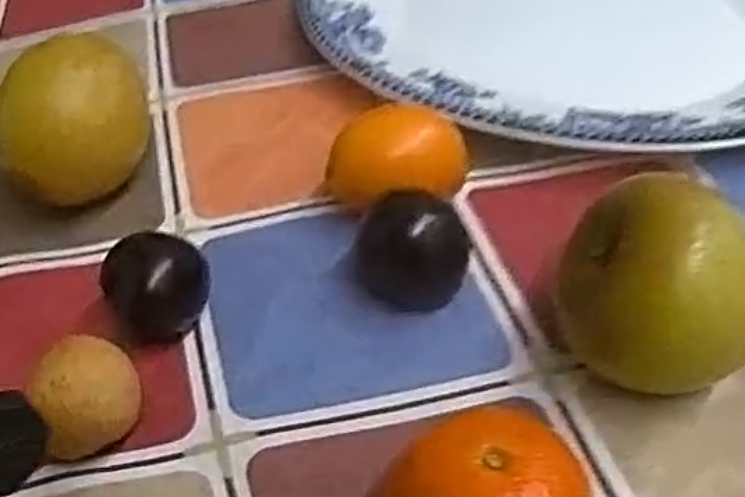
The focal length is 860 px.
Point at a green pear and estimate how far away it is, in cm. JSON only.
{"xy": [659, 281], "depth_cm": 17.3}
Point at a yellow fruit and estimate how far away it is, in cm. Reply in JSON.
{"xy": [71, 124], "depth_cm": 21.2}
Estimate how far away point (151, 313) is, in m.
0.192
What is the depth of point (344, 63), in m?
0.274
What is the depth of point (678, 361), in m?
0.177
